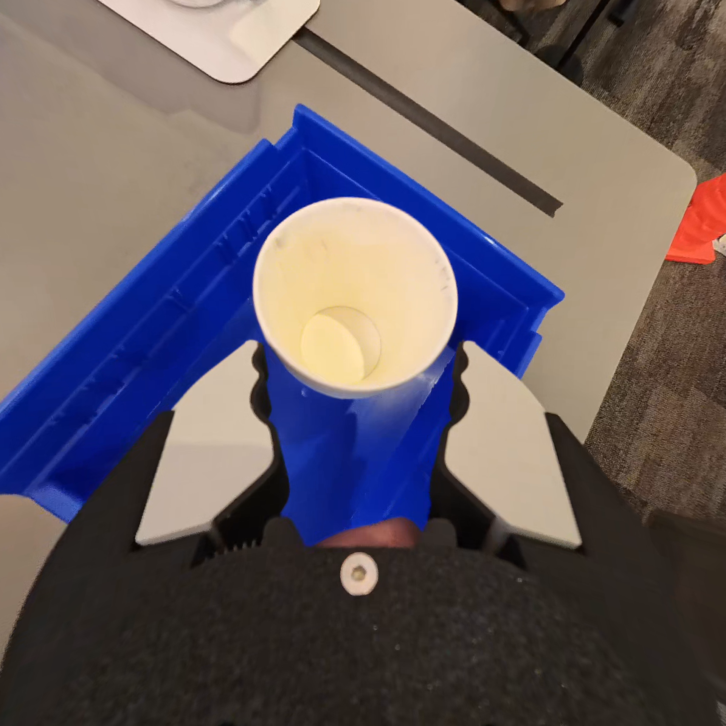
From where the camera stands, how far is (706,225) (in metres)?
1.123

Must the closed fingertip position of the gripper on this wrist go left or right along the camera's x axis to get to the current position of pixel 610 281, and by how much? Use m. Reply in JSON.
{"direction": "right", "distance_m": 0.268}

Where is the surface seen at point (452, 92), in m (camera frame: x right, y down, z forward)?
(0.100, -0.303, 0.341)

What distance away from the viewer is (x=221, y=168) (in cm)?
28.9

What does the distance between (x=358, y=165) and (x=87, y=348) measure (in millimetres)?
196

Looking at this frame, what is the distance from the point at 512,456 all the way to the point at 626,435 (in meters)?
1.401

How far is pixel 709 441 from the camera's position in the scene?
114.3 cm

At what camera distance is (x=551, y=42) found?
1.355 meters

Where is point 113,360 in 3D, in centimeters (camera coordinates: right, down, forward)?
(-14.9, -0.2, 18.2)

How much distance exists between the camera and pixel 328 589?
4.7 centimetres

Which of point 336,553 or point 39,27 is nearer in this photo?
point 336,553

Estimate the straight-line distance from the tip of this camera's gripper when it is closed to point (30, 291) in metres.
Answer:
0.295

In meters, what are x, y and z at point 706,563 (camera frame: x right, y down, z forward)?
(0.983, 0.575, 0.872)

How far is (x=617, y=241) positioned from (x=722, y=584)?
1.107 m

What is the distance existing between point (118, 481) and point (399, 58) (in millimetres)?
463

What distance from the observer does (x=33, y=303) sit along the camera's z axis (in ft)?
0.812

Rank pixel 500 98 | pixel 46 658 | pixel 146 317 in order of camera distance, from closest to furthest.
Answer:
1. pixel 46 658
2. pixel 146 317
3. pixel 500 98

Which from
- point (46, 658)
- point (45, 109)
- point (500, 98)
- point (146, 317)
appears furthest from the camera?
point (500, 98)

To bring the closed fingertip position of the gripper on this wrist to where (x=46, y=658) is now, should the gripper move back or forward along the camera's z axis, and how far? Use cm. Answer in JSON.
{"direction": "back", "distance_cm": 10.0}

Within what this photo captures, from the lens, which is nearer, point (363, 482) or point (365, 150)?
point (365, 150)

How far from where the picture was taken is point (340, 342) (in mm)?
179

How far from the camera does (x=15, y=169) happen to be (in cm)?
26.2

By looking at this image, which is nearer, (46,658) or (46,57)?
(46,658)

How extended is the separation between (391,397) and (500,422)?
19.1cm

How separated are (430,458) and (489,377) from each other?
0.121m

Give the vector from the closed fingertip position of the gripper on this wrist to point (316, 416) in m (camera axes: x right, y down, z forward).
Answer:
(-0.039, 0.055, 0.119)

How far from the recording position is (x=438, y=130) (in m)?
0.331
